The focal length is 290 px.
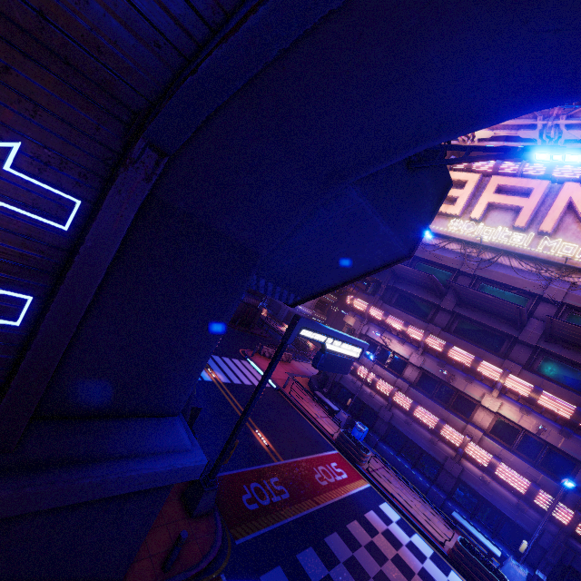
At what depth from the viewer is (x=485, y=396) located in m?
18.3

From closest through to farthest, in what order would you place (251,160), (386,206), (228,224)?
1. (251,160)
2. (228,224)
3. (386,206)

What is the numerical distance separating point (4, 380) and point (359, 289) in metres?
47.3

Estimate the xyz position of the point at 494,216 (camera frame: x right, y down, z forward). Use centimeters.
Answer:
(1421, -516, 2025)

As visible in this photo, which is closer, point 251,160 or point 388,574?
point 251,160

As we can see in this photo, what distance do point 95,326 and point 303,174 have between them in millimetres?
4053

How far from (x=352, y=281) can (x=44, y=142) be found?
8751 millimetres

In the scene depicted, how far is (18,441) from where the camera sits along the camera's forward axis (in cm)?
411

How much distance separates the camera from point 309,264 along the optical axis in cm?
913

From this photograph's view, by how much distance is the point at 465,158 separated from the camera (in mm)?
6484

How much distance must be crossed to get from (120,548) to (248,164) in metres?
7.85

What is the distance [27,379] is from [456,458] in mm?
21945

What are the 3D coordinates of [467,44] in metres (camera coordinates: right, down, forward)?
(1.84, -2.56, 3.03)

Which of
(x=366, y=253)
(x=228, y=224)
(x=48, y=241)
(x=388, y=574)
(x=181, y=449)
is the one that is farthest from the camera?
(x=388, y=574)

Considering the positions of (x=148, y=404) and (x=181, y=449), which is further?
(x=181, y=449)

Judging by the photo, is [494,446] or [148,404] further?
[494,446]

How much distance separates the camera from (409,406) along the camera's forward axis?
2003 centimetres

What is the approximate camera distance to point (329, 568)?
10.3m

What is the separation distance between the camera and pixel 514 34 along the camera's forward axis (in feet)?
9.46

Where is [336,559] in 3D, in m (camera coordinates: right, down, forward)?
(1.71, 10.03, 10.82)

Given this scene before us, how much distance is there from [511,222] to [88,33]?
2371 cm

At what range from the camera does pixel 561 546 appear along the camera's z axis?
1445 centimetres

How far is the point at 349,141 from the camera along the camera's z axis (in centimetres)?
432
